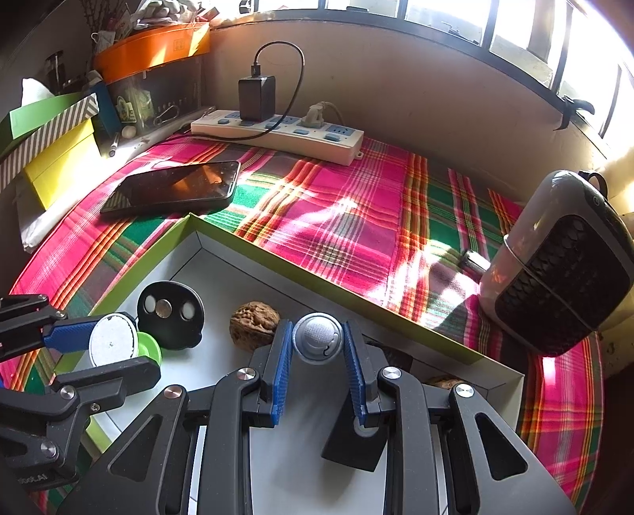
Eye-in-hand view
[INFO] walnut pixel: (253, 325)
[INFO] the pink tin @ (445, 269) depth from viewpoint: Pink tin not visible
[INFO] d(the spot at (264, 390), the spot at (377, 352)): 4.8 cm
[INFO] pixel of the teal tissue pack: Teal tissue pack not visible
